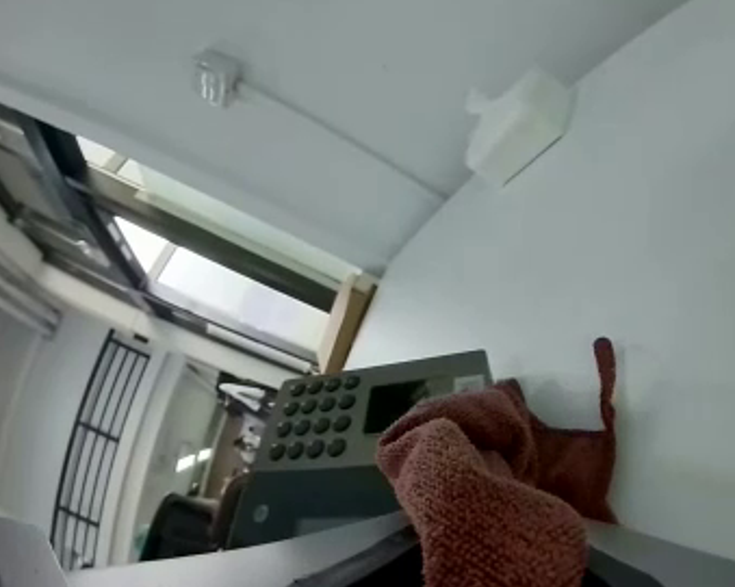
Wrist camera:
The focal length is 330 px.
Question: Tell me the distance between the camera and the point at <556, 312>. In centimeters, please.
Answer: 16.5 cm

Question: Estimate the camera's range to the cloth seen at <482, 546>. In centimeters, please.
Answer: 5.8 cm

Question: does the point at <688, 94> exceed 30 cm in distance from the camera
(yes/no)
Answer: no

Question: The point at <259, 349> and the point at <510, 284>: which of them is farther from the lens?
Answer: the point at <259, 349>

